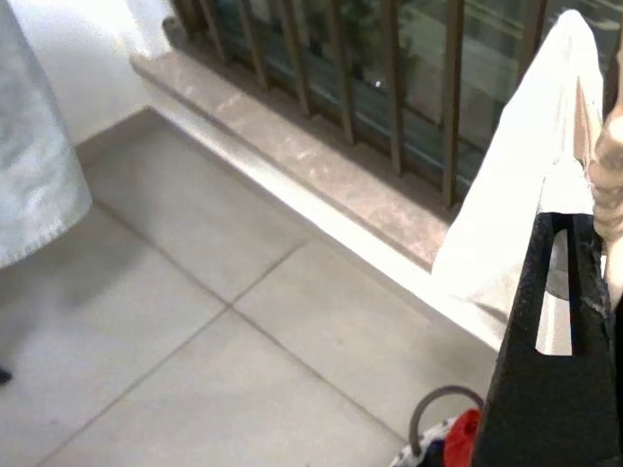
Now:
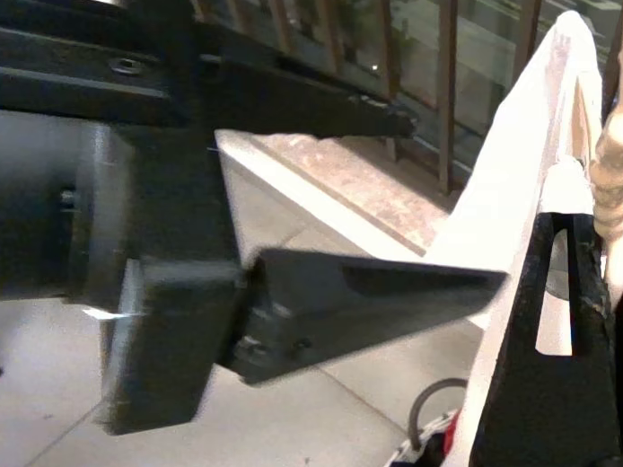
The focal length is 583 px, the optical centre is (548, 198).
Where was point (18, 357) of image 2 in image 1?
[26, 363]
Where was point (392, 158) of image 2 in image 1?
[397, 173]
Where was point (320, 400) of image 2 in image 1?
[321, 408]
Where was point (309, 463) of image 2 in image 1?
out of view
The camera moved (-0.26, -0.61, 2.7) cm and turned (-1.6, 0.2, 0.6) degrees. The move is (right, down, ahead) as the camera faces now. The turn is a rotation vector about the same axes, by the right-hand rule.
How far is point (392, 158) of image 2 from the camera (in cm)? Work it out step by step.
Same point in image 1: (397, 173)
Lens distortion: small
With the camera's turn undone = (397, 173) rotated by (1.6, -0.2, -0.6) degrees = (394, 158)
Parallax in x = 394 − 392 = 2 px, too small to triangulate
Estimated depth ≈ 122.0 cm
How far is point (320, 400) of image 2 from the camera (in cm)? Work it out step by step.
Same point in image 1: (321, 408)
Lens distortion: small
With the camera's turn undone = (321, 408) rotated by (1.6, -0.2, -0.6) degrees = (323, 392)
Parallax in y = 392 − 400 = -8 px, too small to triangulate
Estimated depth ≈ 117.7 cm
